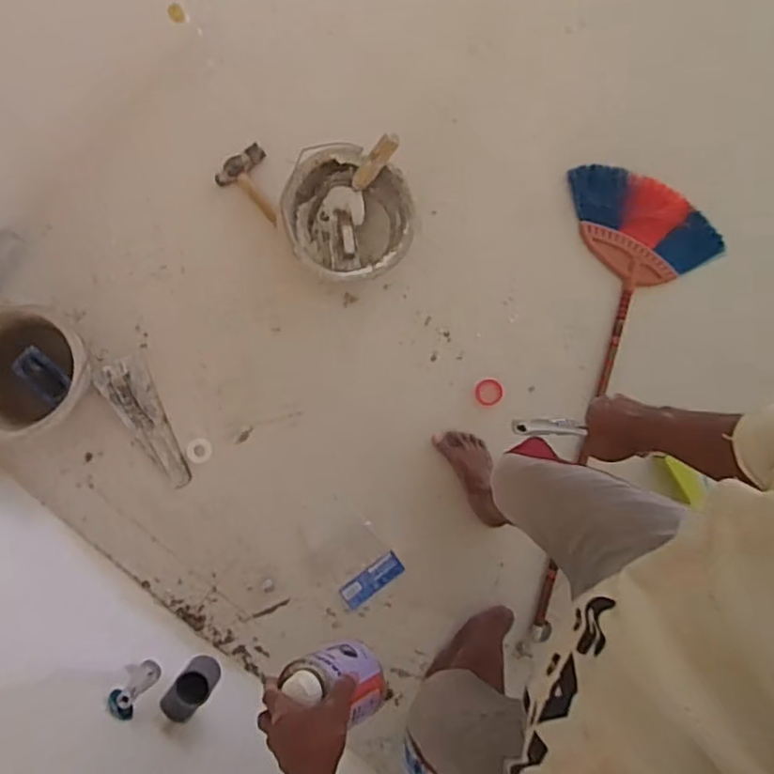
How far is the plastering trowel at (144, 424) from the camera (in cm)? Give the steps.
Edge pixels: (120, 358), (175, 487)
True size ≈ 29.8 cm
Apparent size = √((175 − 120)² + (487 − 358)²) = 140 px
Focal length ≈ 650 px
Depth = focal length × true size / apparent size = 650 × 29.8 / 140 = 138.4 cm
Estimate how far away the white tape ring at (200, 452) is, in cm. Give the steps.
Edge pixels: (185, 451), (212, 451)
True size ≈ 5.9 cm
Apparent size = 212 − 185 = 27 px
Depth = focal length × true size / apparent size = 650 × 5.9 / 27 = 142.0 cm
